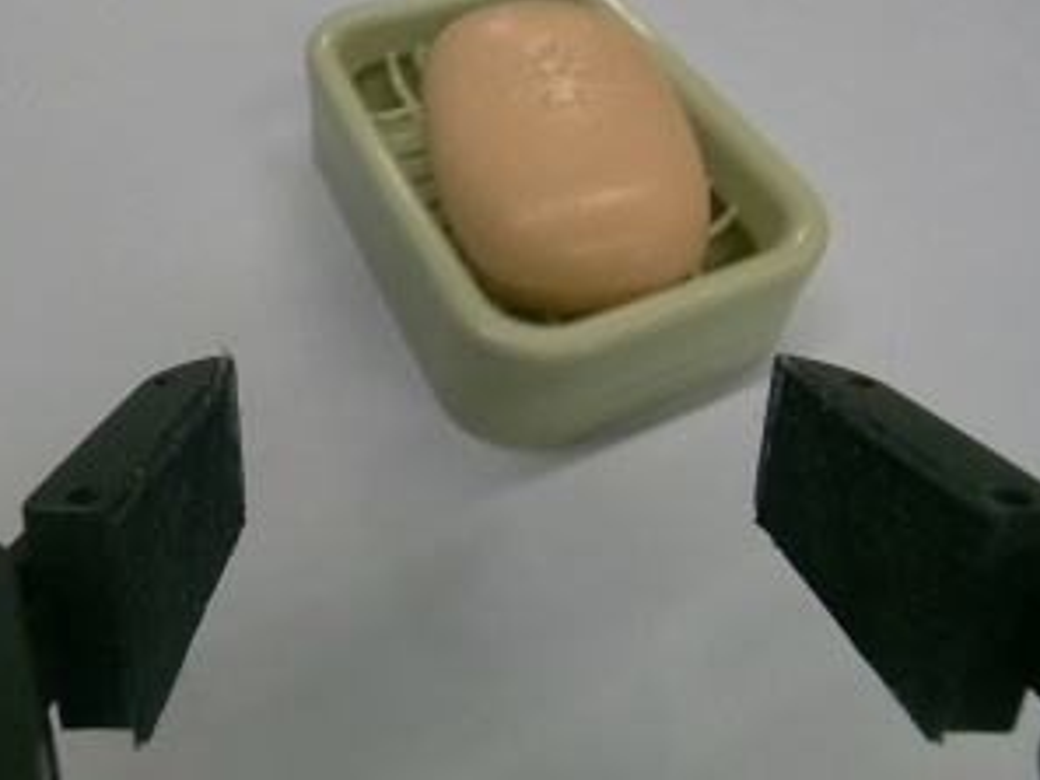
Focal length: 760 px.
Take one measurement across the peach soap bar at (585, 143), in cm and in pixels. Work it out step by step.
Physical size ≈ 5.8 cm
Edges: (442, 191), (684, 110)
Apparent size = √((684 − 442)² + (191 − 110)²) = 255 px
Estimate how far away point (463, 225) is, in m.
0.161
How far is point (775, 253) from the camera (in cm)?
15.4
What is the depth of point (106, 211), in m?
0.205
